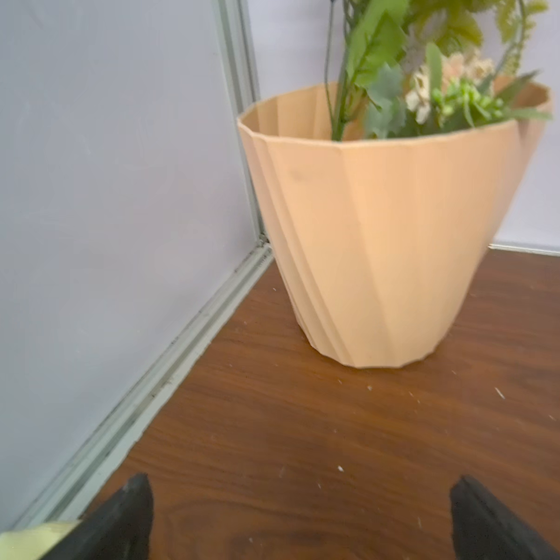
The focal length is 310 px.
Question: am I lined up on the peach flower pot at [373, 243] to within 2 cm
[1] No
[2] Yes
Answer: [1] No

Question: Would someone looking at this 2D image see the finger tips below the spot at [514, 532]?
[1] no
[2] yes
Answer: [1] no

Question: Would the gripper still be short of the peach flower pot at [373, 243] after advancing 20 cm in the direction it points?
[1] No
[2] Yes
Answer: [1] No

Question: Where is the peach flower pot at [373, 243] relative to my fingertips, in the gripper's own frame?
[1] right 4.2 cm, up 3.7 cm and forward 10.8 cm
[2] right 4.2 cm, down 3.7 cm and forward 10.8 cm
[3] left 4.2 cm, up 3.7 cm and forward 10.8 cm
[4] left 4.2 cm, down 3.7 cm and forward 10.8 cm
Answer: [1] right 4.2 cm, up 3.7 cm and forward 10.8 cm

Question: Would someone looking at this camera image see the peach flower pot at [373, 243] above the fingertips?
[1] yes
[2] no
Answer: [1] yes

